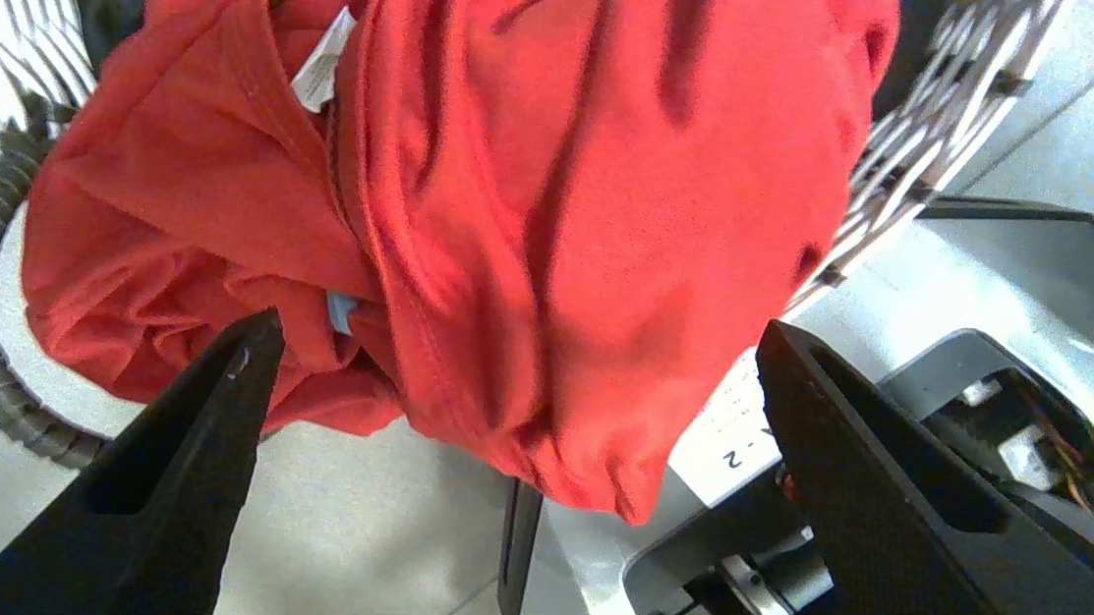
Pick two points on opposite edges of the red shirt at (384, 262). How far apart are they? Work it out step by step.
True size ≈ 24.5 cm
Edges: (23, 262), (821, 262)
Size in pixels = 821 − 23 = 798 px
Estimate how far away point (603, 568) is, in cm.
41.9
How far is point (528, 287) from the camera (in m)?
0.168
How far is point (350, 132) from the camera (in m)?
0.152
